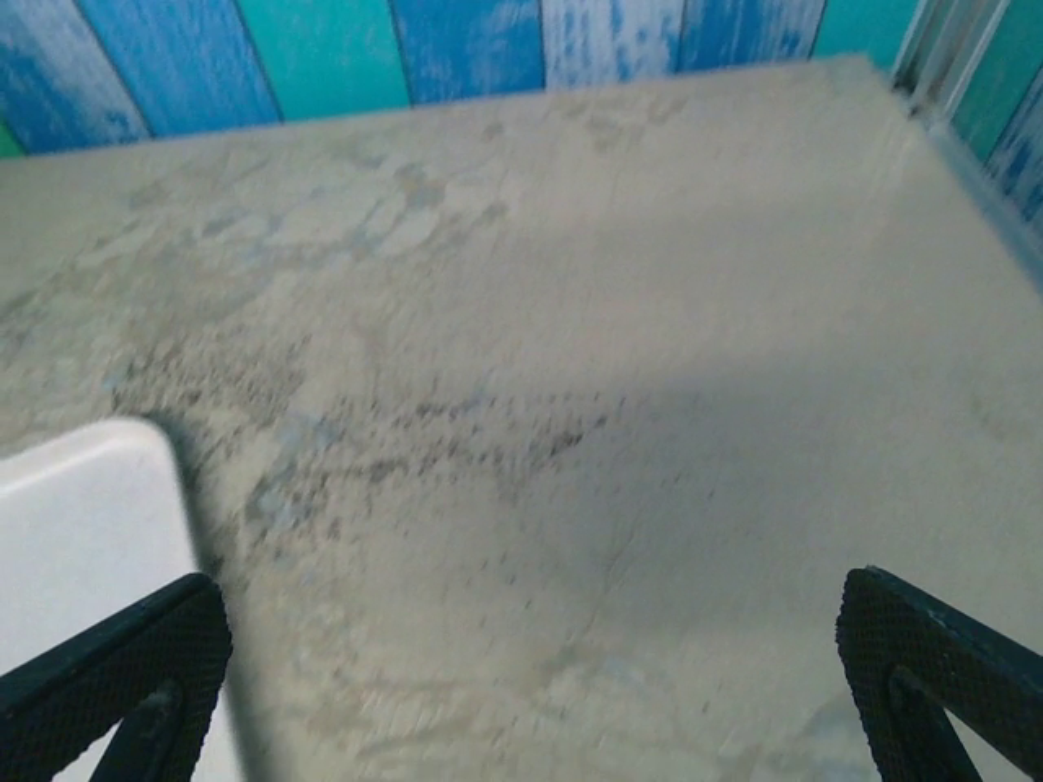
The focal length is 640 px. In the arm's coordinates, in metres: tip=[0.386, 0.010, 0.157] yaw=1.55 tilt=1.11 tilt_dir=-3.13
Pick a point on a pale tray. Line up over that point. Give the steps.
Pale tray: at (82, 554)
Where the gripper would land: (564, 739)
Gap right in the image: about -0.200 m
Gap up in the image: about 0.069 m
Image right, in the arm's axes = (cos(yaw), sin(yaw)) = (cos(1.55), sin(1.55)) = (0.021, 1.000)
Image up, in the arm's axes = (-sin(yaw), cos(yaw)) = (-1.000, 0.021)
Move = gap right * image right + gap up * image up = -0.200 * (0.021, 1.000) + 0.069 * (-1.000, 0.021) = (-0.073, -0.199) m
Target = tip + move = (0.386, 0.010) + (-0.073, -0.199) = (0.313, -0.189) m
Length of the move = sqrt((-0.073)^2 + (-0.199)^2) = 0.212 m
Lined up to begin with (within 0.02 m)? 0.212 >= 0.02, so no
